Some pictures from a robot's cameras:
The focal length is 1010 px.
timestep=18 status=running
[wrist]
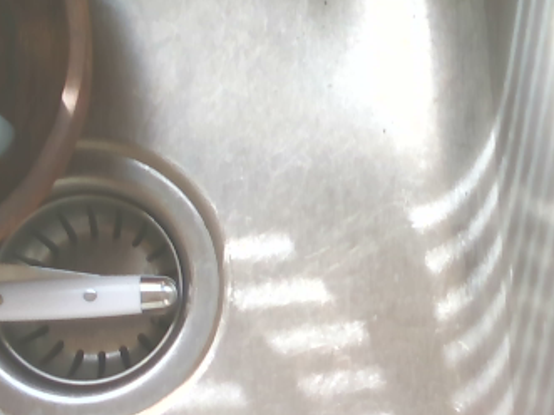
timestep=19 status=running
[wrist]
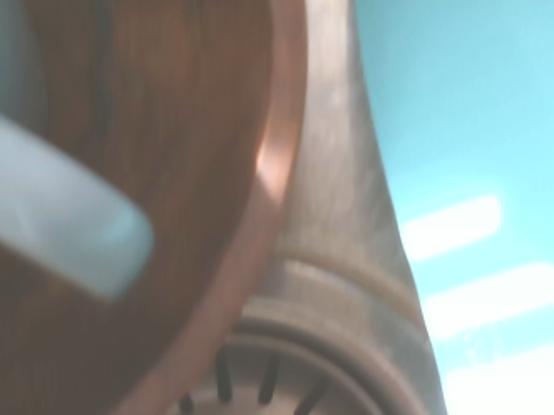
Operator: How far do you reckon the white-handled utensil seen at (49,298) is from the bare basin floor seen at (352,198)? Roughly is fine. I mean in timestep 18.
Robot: In the real scene, the white-handled utensil seen at (49,298) and the bare basin floor seen at (352,198) are separated by 125 millimetres, point to point.
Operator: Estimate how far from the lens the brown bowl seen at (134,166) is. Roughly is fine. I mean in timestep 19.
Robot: The distance from the camera to the brown bowl seen at (134,166) is 201 millimetres.
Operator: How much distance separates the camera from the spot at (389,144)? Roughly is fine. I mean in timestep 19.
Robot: From where the picture was taken, the spot at (389,144) is about 215 millimetres away.
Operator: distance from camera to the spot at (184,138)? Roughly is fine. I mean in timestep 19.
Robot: The distance from the camera to the spot at (184,138) comes out to 195 millimetres.
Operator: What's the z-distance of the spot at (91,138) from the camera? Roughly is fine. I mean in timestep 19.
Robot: The distance between the lens and the spot at (91,138) is 206 millimetres.
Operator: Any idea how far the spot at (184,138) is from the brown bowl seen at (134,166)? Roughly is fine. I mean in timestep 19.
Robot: The distance separating the spot at (184,138) and the brown bowl seen at (134,166) is roughly 13 millimetres.
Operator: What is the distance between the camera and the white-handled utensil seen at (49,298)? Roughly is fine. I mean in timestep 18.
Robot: In camera coordinates, the white-handled utensil seen at (49,298) has a depth of 399 millimetres.
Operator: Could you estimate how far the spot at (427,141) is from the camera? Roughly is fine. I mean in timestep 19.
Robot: The spot at (427,141) sits 214 millimetres from the camera.
